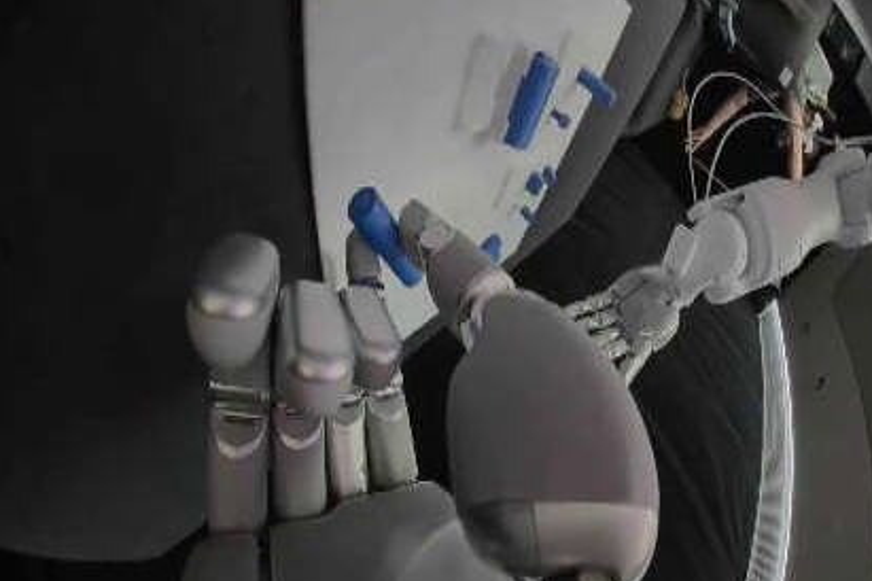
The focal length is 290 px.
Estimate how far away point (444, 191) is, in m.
0.24
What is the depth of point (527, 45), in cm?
17.1
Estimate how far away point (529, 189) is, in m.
0.34
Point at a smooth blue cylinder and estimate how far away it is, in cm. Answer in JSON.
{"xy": [533, 94], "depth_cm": 17.1}
